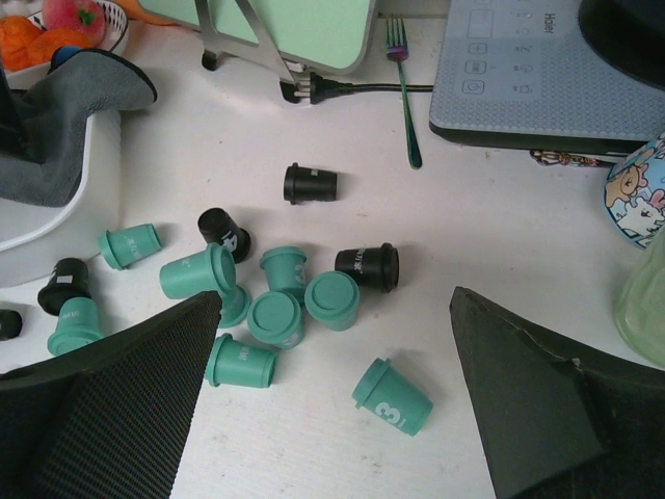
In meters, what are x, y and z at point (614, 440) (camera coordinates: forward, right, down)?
(0.062, 0.043, 0.029)

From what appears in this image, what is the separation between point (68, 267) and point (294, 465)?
243mm

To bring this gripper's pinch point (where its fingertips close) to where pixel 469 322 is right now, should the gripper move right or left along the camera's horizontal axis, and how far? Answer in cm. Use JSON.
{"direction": "right", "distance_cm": 4.8}

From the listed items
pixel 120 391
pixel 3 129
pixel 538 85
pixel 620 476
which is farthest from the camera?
pixel 3 129

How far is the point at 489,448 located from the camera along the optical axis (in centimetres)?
11.3

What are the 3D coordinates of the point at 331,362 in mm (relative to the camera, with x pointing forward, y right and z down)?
(287, -3, 77)

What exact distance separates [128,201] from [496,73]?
358mm

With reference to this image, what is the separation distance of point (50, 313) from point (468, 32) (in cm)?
43.7

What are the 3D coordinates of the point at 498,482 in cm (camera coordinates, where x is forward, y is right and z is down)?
(10.8, 4.3, 6.2)

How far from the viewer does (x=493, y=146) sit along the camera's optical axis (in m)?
0.363

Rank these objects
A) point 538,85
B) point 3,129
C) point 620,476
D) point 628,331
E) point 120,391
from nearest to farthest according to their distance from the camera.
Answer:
point 620,476, point 120,391, point 628,331, point 538,85, point 3,129

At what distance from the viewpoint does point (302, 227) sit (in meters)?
0.350

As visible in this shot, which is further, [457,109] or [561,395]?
[457,109]

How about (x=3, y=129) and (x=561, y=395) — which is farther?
(x=3, y=129)

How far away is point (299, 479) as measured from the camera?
0.827 feet

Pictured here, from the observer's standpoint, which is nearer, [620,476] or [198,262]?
[620,476]

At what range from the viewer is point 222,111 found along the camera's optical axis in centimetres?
44.6

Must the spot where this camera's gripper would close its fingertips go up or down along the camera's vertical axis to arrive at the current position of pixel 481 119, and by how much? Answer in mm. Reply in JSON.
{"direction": "up", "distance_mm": 122}

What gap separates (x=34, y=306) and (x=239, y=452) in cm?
23.2

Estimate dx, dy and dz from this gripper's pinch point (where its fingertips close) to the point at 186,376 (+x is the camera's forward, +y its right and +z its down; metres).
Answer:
(-0.028, -0.039, 0.019)

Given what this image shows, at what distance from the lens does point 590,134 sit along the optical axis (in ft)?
0.969

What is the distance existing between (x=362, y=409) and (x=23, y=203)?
0.405 meters

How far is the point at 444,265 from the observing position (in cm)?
31.2

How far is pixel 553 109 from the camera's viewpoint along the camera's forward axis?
312 millimetres

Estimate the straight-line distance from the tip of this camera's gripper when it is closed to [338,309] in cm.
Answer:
11.6

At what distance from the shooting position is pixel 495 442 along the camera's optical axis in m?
0.109

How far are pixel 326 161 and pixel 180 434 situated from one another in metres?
0.304
